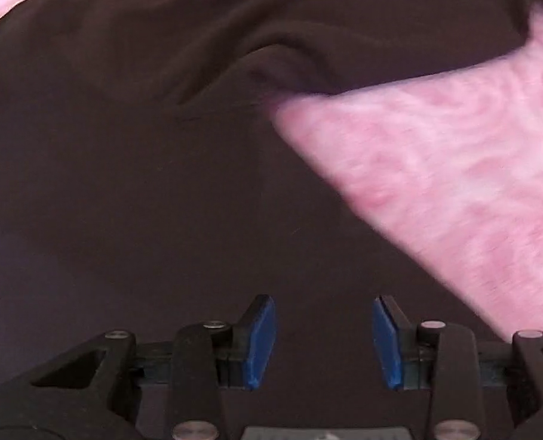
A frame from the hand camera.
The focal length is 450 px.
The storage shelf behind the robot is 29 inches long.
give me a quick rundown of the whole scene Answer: A dark brown piece of fabric, likely a garment, covers most of the view and lies over a pink patterned surface. Some folds show near the top, and the pink shows through mainly on the right. A black gripper with blue pads on its fingers comes in from the bottom.
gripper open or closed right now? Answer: open
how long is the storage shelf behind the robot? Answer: 29 inches
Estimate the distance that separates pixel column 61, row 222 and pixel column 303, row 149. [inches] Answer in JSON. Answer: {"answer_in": 5.5}
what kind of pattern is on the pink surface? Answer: swirly, mottled pink pattern
